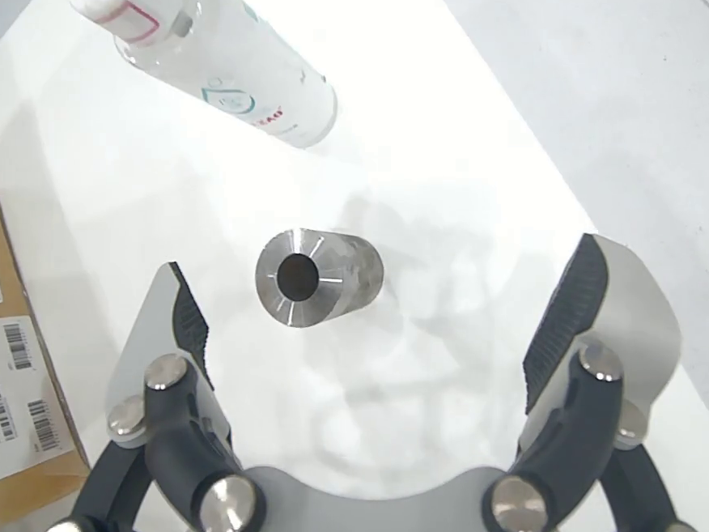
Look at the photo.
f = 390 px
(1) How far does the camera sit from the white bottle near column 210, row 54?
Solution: That's 5.0 inches.
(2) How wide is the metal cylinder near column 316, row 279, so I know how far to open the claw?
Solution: About 1.3 inches across.
